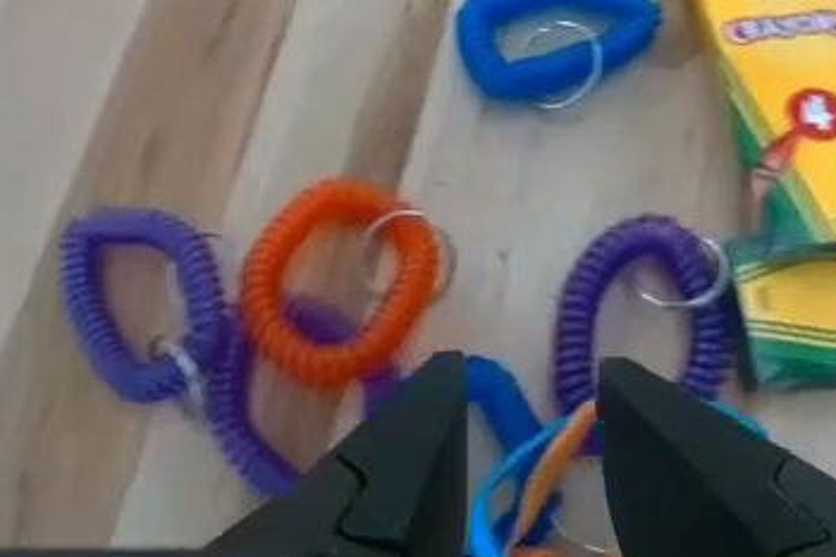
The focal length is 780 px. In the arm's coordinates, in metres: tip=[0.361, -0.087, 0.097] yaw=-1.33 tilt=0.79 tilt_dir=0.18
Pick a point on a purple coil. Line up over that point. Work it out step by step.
Purple coil: pixel (638, 237)
Spot straight below the gripper: (489, 476)
Offset right in the image ≈ 0.039 m
Offset up in the image ≈ 0.059 m
Image right, in the arm's axes = (cos(yaw), sin(yaw)) = (cos(-1.33), sin(-1.33)) = (0.238, -0.971)
Image up, in the arm's axes = (-sin(yaw), cos(yaw)) = (0.971, 0.238)
Move = offset right * image right + offset up * image up = 0.039 * (0.238, -0.971) + 0.059 * (0.971, 0.238) = (0.067, -0.024) m
Target = tip + move = (0.361, -0.087) + (0.067, -0.024) = (0.428, -0.111) m
Distance to move = sqrt(0.067^2 + (-0.024)^2) = 0.071 m
Already lined up (within 0.02 m)? 0.071 >= 0.02, so no
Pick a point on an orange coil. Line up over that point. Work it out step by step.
Orange coil: pixel (347, 202)
Spot straight below the gripper: (489, 476)
Offset right in the image ≈ -0.034 m
Offset up in the image ≈ 0.070 m
Image right, in the arm's axes = (cos(yaw), sin(yaw)) = (cos(-1.33), sin(-1.33)) = (0.238, -0.971)
Image up, in the arm's axes = (-sin(yaw), cos(yaw)) = (0.971, 0.238)
Move = offset right * image right + offset up * image up = -0.034 * (0.238, -0.971) + 0.070 * (0.971, 0.238) = (0.060, 0.050) m
Target = tip + move = (0.361, -0.087) + (0.060, 0.050) = (0.421, -0.037) m
Distance to move = sqrt(0.060^2 + 0.050^2) = 0.078 m
Already lined up (within 0.02 m)? 0.078 >= 0.02, so no
